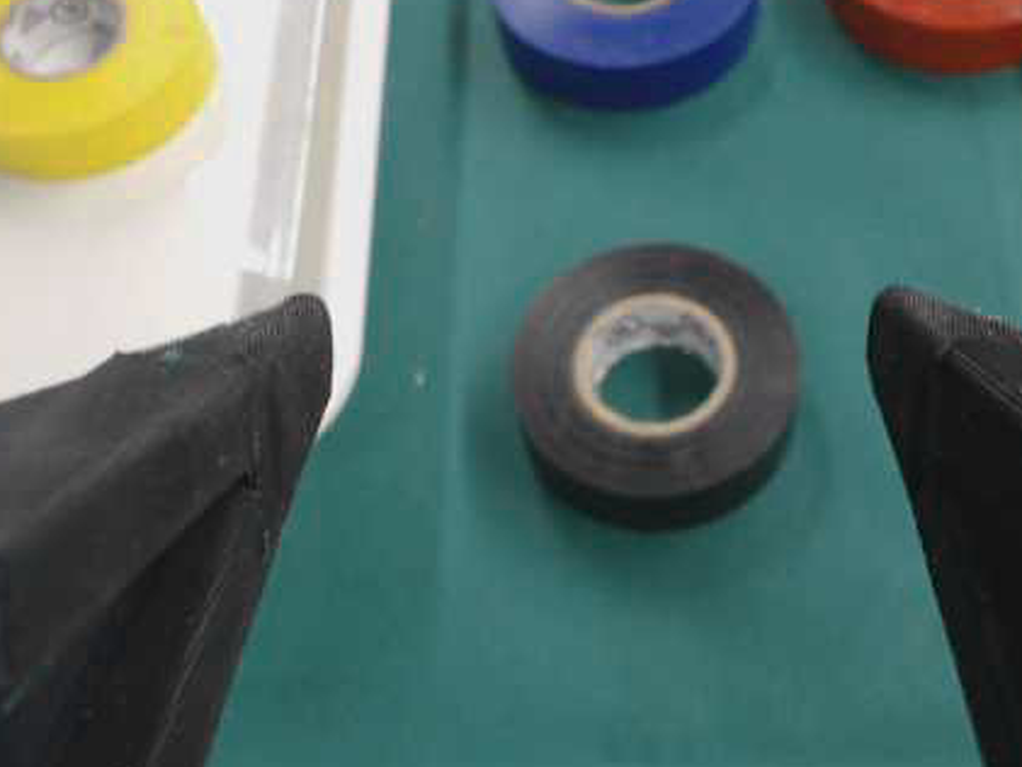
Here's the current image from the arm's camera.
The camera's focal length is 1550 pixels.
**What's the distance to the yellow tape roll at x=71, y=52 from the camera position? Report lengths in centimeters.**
Around 42.1 centimeters.

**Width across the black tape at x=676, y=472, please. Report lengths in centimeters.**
Around 6.4 centimeters.

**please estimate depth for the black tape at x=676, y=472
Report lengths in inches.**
Around 13.3 inches.

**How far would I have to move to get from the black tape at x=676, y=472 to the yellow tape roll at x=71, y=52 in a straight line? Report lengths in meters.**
Around 0.207 meters.

